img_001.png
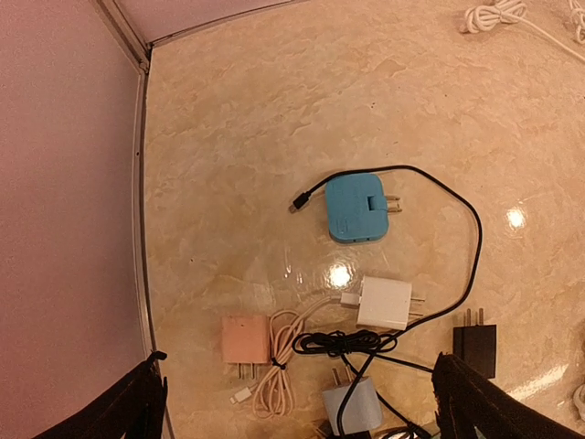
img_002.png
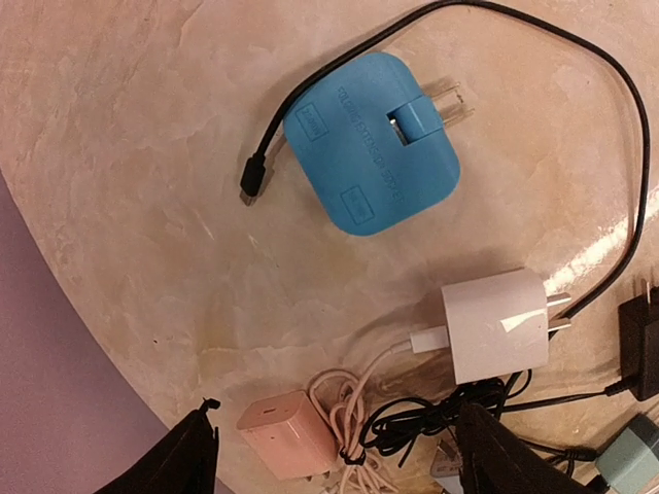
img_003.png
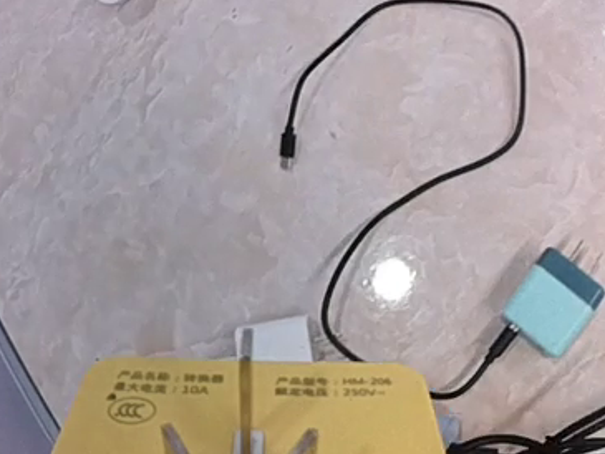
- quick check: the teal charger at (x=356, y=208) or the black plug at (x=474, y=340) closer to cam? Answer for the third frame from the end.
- The black plug
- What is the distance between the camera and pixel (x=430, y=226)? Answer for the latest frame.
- Around 336mm
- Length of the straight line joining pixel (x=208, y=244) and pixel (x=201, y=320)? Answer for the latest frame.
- Around 49mm
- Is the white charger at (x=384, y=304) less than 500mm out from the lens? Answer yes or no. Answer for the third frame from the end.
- Yes
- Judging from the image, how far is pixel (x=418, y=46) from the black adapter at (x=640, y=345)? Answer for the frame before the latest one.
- Around 170mm
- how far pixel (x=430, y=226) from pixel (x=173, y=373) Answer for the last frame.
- Around 260mm
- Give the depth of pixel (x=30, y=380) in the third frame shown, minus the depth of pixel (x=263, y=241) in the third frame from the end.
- 71mm
